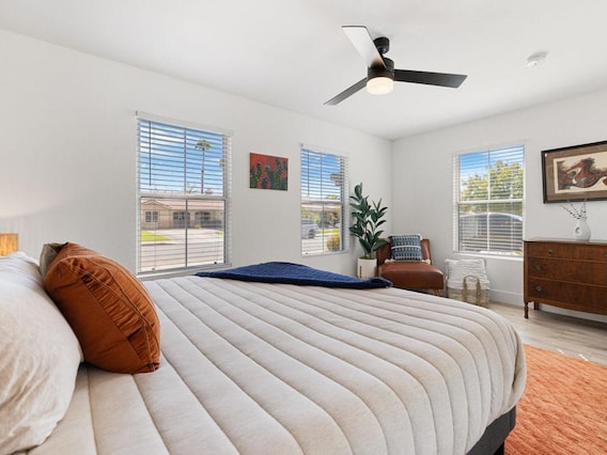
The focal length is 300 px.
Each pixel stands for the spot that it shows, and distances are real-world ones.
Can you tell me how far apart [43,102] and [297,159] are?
8.42 feet

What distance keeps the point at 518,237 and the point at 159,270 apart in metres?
4.44

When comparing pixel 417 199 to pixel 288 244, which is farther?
pixel 417 199

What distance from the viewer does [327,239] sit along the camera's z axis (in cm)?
461

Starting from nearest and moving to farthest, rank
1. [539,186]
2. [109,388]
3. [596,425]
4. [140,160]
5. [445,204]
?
[109,388], [596,425], [140,160], [539,186], [445,204]

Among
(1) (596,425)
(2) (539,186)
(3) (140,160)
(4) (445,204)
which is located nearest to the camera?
(1) (596,425)

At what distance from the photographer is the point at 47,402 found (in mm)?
637

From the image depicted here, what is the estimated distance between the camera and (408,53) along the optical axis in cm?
261

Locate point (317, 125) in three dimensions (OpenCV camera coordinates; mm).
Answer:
(214, -1460, 4354)

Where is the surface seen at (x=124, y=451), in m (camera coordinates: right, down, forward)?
(-0.34, 0.42, 0.59)

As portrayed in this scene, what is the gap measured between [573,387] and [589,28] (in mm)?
2598

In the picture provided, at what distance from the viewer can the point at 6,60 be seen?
246cm

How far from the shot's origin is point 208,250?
3509 millimetres

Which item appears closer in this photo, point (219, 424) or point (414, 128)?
point (219, 424)

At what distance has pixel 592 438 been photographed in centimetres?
151

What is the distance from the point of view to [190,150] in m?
3.36

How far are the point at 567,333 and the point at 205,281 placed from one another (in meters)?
3.52

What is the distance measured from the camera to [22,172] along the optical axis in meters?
2.52

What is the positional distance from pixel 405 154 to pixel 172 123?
372 centimetres

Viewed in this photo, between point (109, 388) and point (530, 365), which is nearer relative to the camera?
point (109, 388)

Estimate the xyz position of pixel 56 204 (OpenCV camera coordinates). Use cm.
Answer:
(-205, -19, 264)

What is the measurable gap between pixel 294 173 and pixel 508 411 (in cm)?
336

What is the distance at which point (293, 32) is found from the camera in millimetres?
2365
